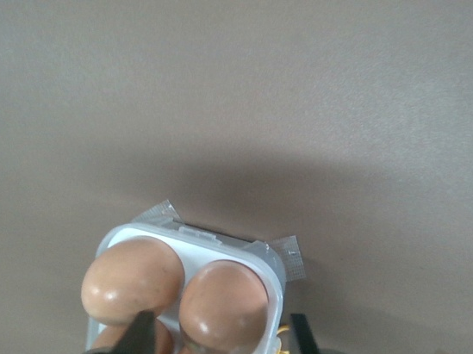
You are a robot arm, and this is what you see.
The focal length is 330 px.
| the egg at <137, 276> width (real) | 4.8 centimeters |
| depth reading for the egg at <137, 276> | 15.2 centimeters |
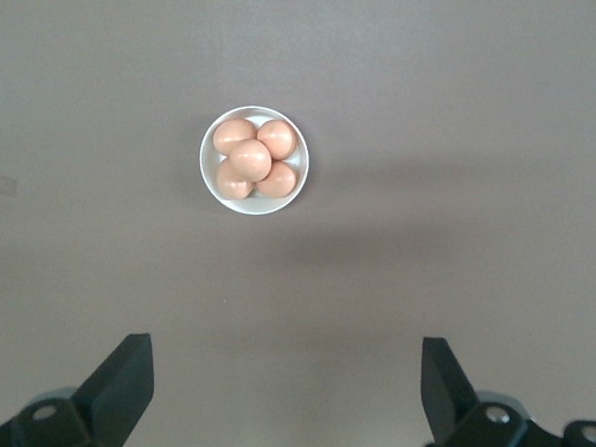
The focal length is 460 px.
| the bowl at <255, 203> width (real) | 12.2 centimeters |
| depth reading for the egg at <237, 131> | 49.6 centimeters |
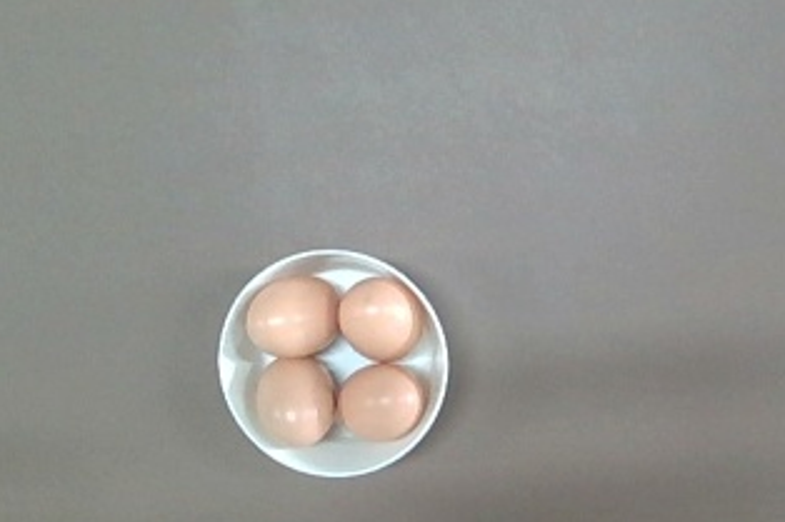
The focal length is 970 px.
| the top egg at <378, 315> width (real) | 4.2 centimeters |
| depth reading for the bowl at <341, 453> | 52.2 centimeters |
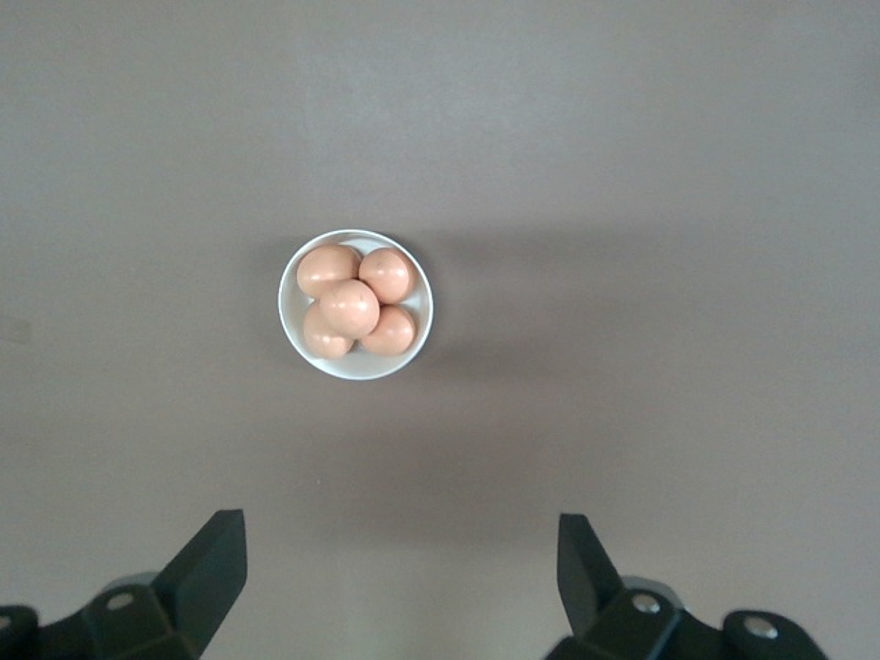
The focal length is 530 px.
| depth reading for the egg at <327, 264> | 39.9 centimeters |
